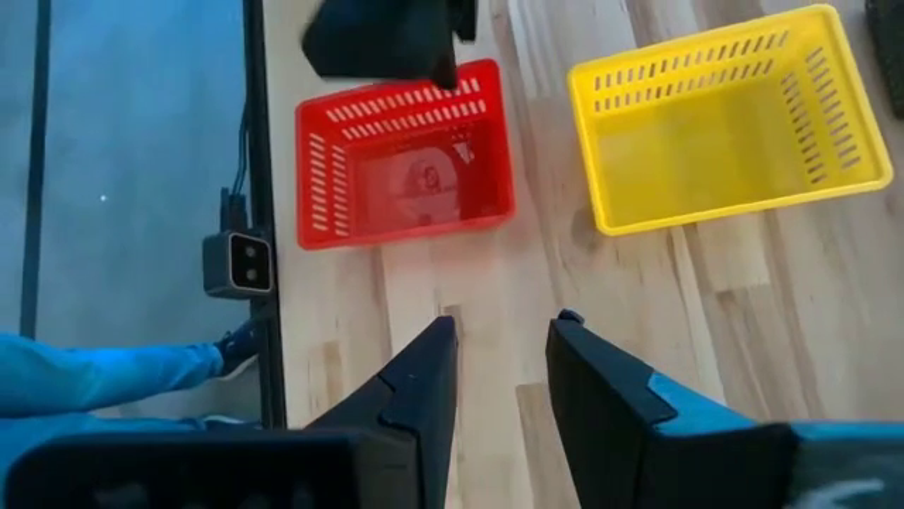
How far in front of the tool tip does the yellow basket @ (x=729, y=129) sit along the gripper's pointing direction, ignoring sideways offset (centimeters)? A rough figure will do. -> About 23cm.
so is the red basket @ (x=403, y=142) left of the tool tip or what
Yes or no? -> Yes.
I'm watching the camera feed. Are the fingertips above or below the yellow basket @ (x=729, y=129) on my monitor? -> Below.
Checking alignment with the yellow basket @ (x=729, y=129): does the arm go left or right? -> Right.
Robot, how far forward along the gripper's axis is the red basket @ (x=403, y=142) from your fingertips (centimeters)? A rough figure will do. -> About 28cm.
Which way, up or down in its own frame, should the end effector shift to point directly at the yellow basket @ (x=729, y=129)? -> Up.
